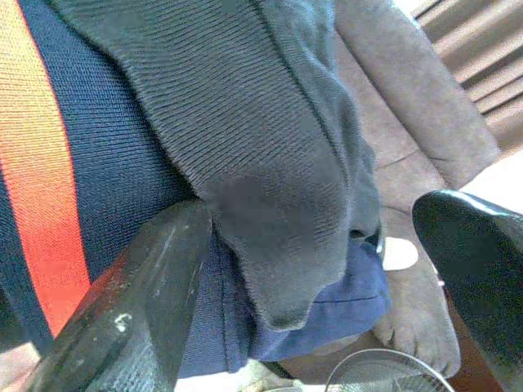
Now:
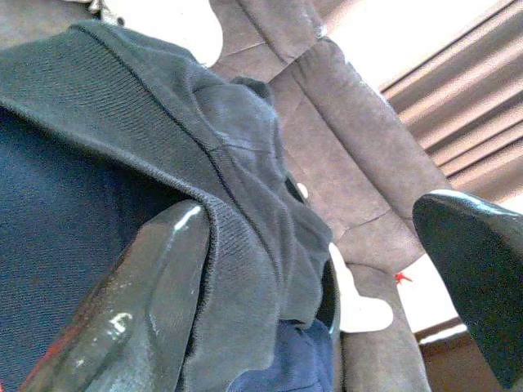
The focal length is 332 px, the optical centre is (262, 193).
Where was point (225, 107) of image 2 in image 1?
out of view
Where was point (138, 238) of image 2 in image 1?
on the gripper
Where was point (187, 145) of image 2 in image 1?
out of view
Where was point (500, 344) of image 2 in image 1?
on the gripper
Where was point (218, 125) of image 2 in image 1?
out of view
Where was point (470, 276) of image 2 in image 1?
on the gripper
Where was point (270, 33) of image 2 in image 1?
out of view
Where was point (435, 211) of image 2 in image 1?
on the gripper
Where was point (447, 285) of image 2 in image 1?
on the gripper
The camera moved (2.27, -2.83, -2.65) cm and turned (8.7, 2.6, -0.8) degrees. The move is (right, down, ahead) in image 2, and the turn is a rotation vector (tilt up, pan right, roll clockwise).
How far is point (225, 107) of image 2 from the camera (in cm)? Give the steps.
Match in image 1: out of view, so can't triangulate
Depth: about 15.6 cm
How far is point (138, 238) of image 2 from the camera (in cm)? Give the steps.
Match in image 1: it moves with the camera, so can't triangulate
Depth: about 7.0 cm
